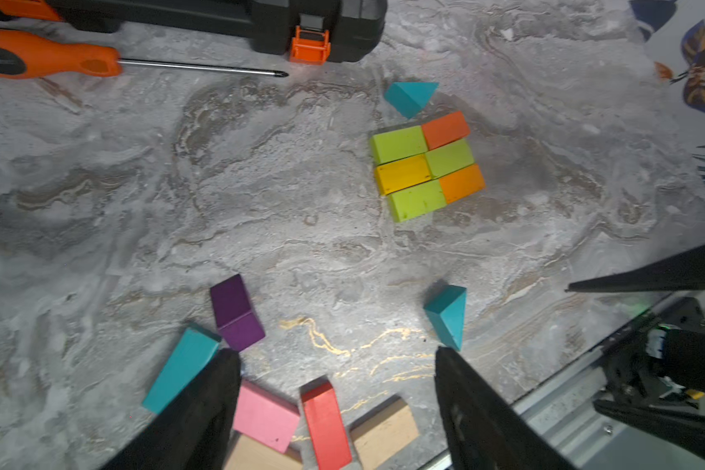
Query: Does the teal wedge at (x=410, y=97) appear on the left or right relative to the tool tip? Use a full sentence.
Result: Measured against the claw, the teal wedge at (x=410, y=97) lies right.
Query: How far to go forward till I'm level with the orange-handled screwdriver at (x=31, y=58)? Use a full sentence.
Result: Counting only the direction the gripper points, the orange-handled screwdriver at (x=31, y=58) is ahead of the jaw tips by 18.3 centimeters.
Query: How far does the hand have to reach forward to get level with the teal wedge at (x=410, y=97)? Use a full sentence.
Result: The axial distance from the jaws to the teal wedge at (x=410, y=97) is 25.3 centimeters.
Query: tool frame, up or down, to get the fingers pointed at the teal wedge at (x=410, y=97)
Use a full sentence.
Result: In the end effector's frame, pointing straight at the teal wedge at (x=410, y=97) requires the gripper to move up.
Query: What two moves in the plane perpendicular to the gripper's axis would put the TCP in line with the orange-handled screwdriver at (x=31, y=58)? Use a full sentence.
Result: The in-plane displacement from the gripper axis to the orange-handled screwdriver at (x=31, y=58) amounts to 24.2 centimeters to the left and 8.6 centimeters up.
